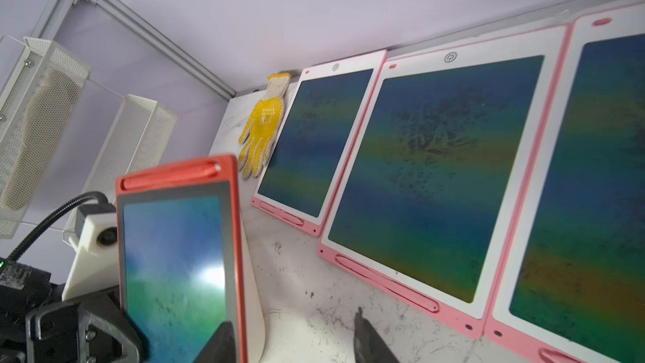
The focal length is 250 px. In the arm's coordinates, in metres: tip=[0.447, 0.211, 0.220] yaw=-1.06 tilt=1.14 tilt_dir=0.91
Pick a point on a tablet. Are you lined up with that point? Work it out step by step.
Tablet: pixel (301, 176)
Going straight down, the gripper lands at: (435, 343)
Error right in the image: about -0.145 m
Error up in the image: about 0.230 m
Image right, in the arm's axes = (cos(yaw), sin(yaw)) = (cos(-1.06), sin(-1.06)) = (0.489, -0.872)
Image up, in the arm's axes = (-sin(yaw), cos(yaw)) = (0.872, 0.489)
Move = error right * image right + error up * image up = -0.145 * (0.489, -0.872) + 0.230 * (0.872, 0.489) = (0.130, 0.239) m
Goal = tip + move = (0.447, 0.211) + (0.130, 0.239) = (0.577, 0.450) m
Distance to move = sqrt(0.130^2 + 0.239^2) = 0.272 m
Lined up (within 0.02 m)? 0.272 >= 0.02, so no
